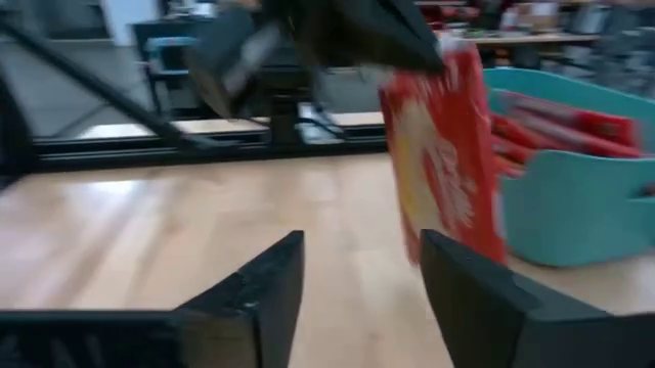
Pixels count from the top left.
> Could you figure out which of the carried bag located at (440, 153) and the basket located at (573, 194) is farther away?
basket
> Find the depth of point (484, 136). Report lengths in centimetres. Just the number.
17.1
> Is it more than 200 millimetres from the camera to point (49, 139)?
Yes
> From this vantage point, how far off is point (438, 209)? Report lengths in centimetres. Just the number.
21.1
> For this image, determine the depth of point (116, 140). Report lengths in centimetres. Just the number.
49.1
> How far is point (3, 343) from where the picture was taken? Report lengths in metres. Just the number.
0.035
